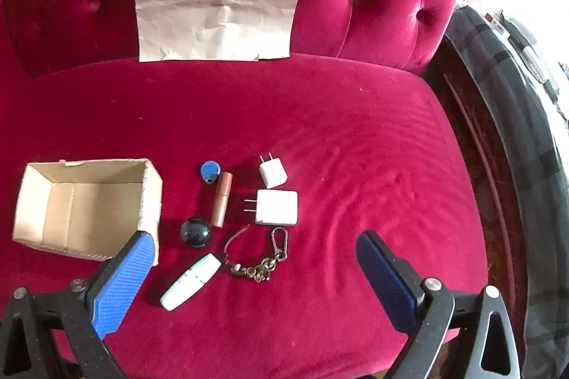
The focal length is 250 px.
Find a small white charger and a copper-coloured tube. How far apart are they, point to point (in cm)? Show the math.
Small white charger: pixel (272, 170), depth ≈ 31.9 cm
Copper-coloured tube: pixel (221, 198), depth ≈ 30.8 cm
Difference across the image ≈ 7.4 cm
Depth difference = 31.9 − 30.8 = 1.1 cm
Straight-line distance = √(difference across the image² + depth difference²) = √(7.4² + 1.1²) = 7.5 cm
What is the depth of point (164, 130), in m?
0.361
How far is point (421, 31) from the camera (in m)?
0.426
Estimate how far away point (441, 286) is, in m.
0.061
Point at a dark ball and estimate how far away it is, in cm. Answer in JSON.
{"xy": [196, 231], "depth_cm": 26.5}
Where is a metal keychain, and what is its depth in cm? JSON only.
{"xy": [266, 262], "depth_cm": 28.3}
